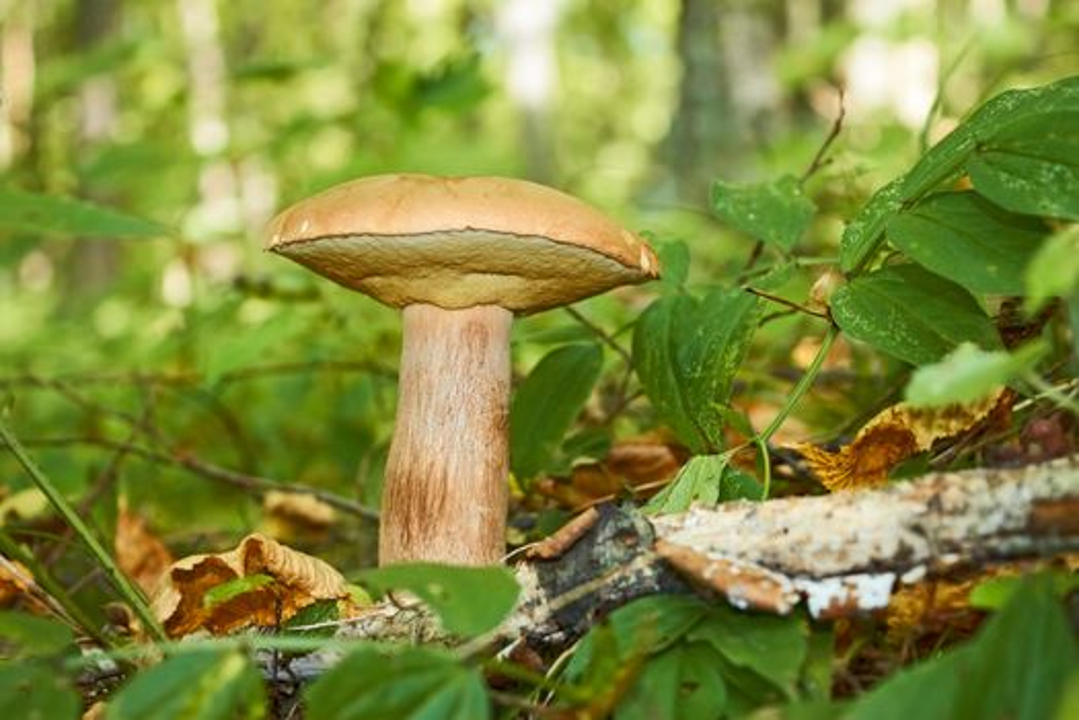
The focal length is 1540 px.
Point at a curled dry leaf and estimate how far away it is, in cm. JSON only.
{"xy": [901, 439], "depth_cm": 42.3}
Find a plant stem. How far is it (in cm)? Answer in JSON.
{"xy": [794, 402], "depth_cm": 40.5}
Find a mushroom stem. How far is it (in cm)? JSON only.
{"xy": [449, 439], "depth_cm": 47.5}
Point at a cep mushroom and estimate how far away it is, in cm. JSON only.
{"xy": [457, 328], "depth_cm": 48.3}
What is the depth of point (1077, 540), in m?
0.333
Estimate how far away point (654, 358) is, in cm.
45.8
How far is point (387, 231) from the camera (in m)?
0.417
